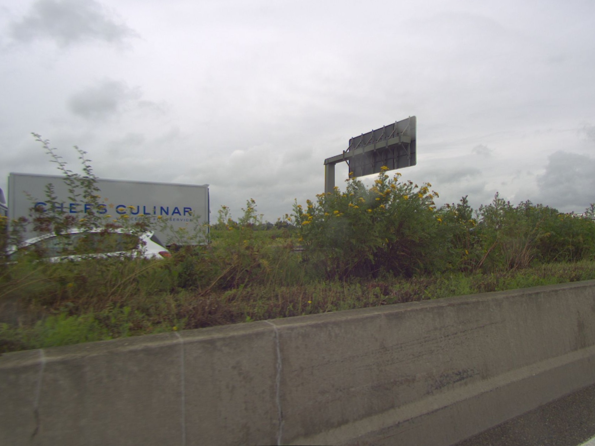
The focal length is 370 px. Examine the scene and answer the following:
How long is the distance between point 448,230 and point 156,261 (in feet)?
11.4

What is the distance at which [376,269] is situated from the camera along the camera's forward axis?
465 centimetres

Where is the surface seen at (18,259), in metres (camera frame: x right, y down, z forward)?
(-2.19, 0.28, 2.89)

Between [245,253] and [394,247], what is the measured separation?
2.19 metres

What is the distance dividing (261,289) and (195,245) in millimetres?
770

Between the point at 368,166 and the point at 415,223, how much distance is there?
72.1ft

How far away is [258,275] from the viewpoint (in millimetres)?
3871

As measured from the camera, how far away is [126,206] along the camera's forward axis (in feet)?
12.3

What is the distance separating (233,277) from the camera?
367 centimetres

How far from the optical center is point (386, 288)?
3393mm

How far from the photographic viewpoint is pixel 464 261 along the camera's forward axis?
5.61 metres

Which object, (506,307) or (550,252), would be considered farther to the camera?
(550,252)

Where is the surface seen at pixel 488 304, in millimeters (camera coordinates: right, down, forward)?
(1599, 661, 3055)

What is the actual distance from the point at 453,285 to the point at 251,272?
2.05m

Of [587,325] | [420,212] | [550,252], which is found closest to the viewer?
[587,325]

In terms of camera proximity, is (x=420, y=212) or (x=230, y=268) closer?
(x=230, y=268)

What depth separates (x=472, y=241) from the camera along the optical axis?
5.74 m

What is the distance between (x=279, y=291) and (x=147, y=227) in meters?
1.35

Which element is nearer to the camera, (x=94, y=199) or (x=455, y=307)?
(x=455, y=307)

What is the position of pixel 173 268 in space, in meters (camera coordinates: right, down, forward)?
(-1.24, 0.43, 3.65)

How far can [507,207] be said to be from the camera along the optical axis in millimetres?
6417

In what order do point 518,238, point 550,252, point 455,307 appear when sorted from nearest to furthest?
point 455,307, point 518,238, point 550,252

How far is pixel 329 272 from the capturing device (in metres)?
4.33
